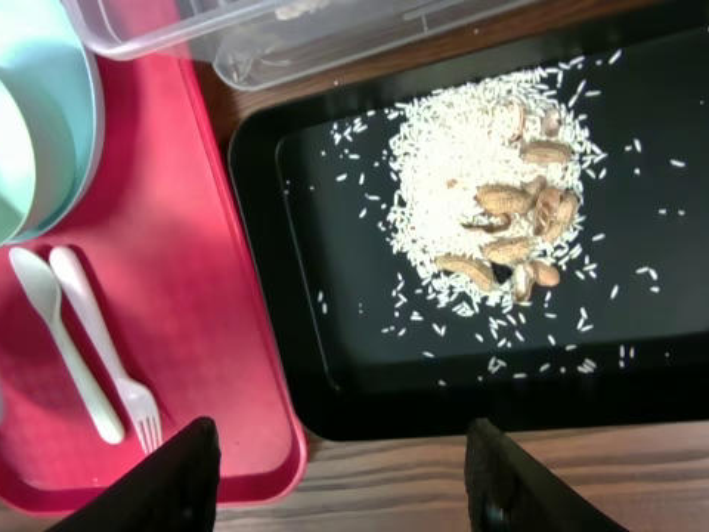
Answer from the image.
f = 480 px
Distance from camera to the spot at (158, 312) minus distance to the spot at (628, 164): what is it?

about 8 cm

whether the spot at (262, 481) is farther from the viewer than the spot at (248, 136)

yes

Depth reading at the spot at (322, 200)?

about 28 cm

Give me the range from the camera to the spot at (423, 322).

about 28 cm

